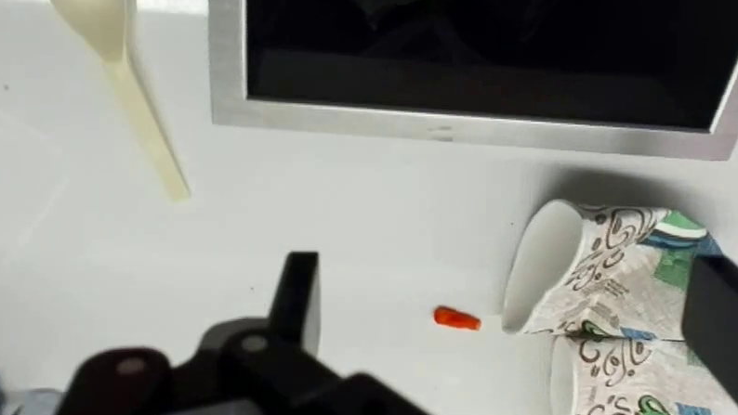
A string stretched from the pale countertop at <349, 198> to the surface at <67, 108> would measure 158 mm.
A string stretched from the surface at <560, 243> to the surface at <2, 375> would measure 378 mm.
A string stretched from the surface at <58, 376> to the surface at <617, 197> would measure 385 mm.
A string stretched from the surface at <507, 67> to the surface at <549, 78> would measure 24 mm.
The pale countertop at <349, 198> sits 395 mm from the camera.
When the surface at <507, 67> and the surface at <2, 375> are compared by camera distance, the farther is the surface at <2, 375>.
In camera coordinates, the surface at <617, 197> has a depth of 400 mm.
